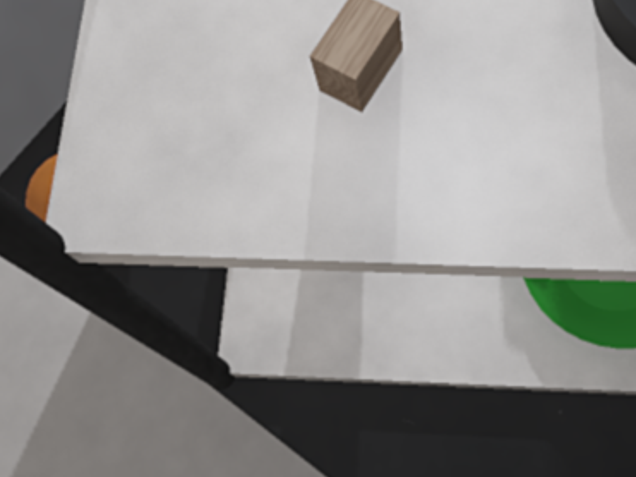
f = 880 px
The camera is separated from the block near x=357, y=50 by 36.2 centimetres.
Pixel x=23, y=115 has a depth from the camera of 115.8 centimetres.
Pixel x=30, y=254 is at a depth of 36.1 centimetres.
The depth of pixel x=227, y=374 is 66.4 centimetres.
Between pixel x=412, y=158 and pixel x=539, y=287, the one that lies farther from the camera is pixel x=539, y=287.
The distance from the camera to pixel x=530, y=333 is 65.1 centimetres.
